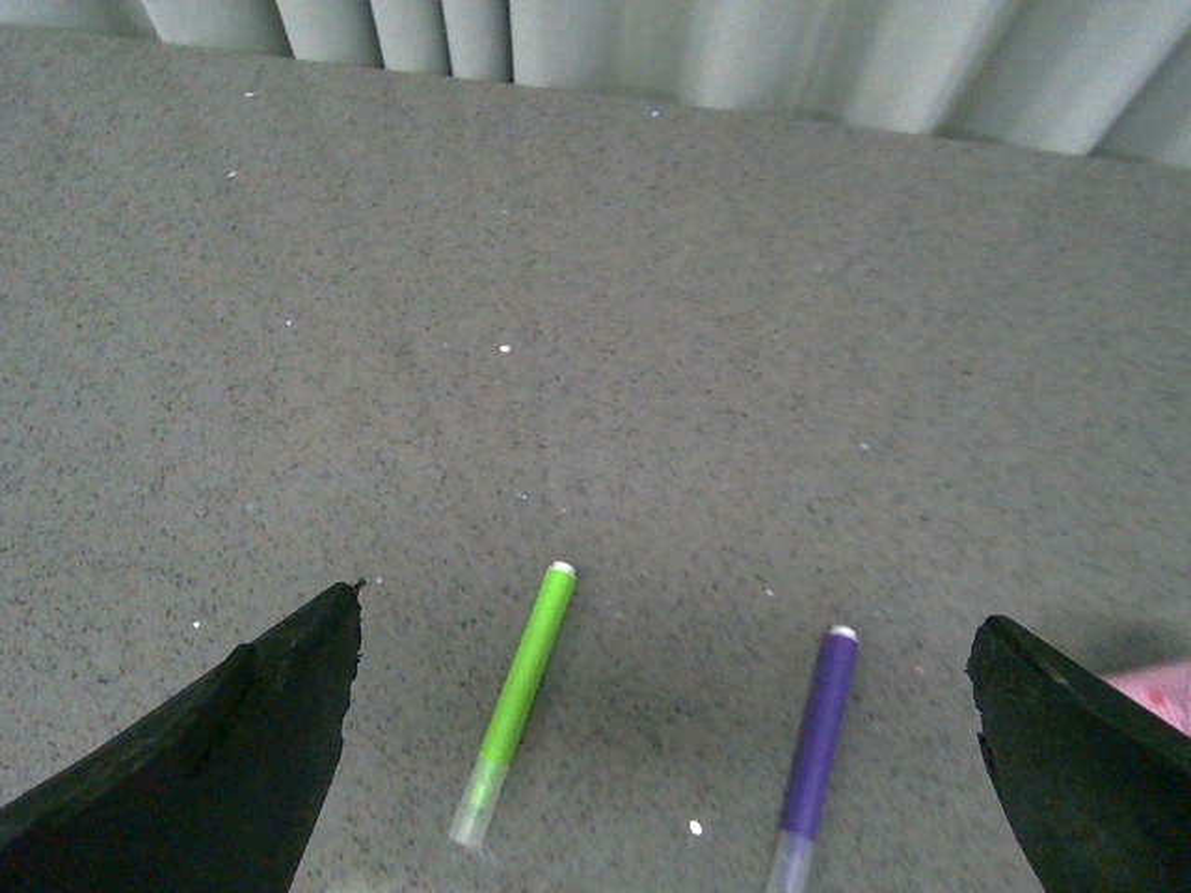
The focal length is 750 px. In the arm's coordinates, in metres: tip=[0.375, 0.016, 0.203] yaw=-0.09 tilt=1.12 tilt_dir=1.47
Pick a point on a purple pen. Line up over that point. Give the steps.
Purple pen: at (838, 655)
Where the gripper would land: (580, 848)
Gap right in the image ≈ 0.119 m
Gap up in the image ≈ 0.081 m
Image right, in the arm's axes = (cos(yaw), sin(yaw)) = (cos(-0.09), sin(-0.09)) = (0.996, -0.090)
Image up, in the arm's axes = (-sin(yaw), cos(yaw)) = (0.090, 0.996)
Move = gap right × image right + gap up × image up = 0.119 × (0.996, -0.090) + 0.081 × (0.090, 0.996) = (0.126, 0.070) m
New position = tip + move = (0.375, 0.016) + (0.126, 0.070) = (0.501, 0.086) m
Distance to move = √(0.126² + 0.070²) = 0.144 m
Lined up before moving (within 0.02 m)? 0.144 ≥ 0.02, so no
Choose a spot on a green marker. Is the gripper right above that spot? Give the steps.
Green marker: at (469, 826)
Where the gripper would land: (580, 848)
Gap right in the image ≈ -0.049 m
Gap up in the image ≈ 0.007 m
Image right, in the arm's axes = (cos(yaw), sin(yaw)) = (cos(-0.09), sin(-0.09)) = (0.996, -0.090)
Image up, in the arm's axes = (-sin(yaw), cos(yaw)) = (0.090, 0.996)
Move = gap right × image right + gap up × image up = -0.049 × (0.996, -0.090) + 0.007 × (0.090, 0.996) = (-0.048, 0.011) m
New position = tip + move = (0.375, 0.016) + (-0.048, 0.011) = (0.327, 0.027) m
Distance to move = √((-0.048)² + 0.011²) = 0.049 m
Lined up (within 0.02 m)? 0.049 ≥ 0.02, so no
